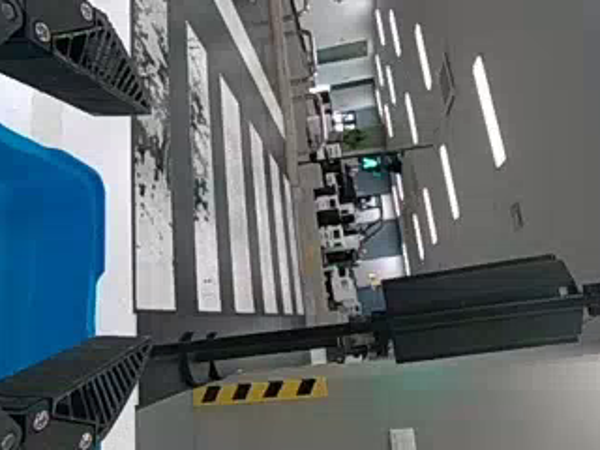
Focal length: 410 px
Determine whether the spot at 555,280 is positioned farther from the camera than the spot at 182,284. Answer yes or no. no
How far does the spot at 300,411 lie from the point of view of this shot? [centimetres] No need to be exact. about 225 cm
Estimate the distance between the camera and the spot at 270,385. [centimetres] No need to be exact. about 232 cm
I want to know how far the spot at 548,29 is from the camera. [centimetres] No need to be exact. about 313 cm
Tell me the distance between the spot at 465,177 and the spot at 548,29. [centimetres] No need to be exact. about 223 cm
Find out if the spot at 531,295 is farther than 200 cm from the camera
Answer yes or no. no
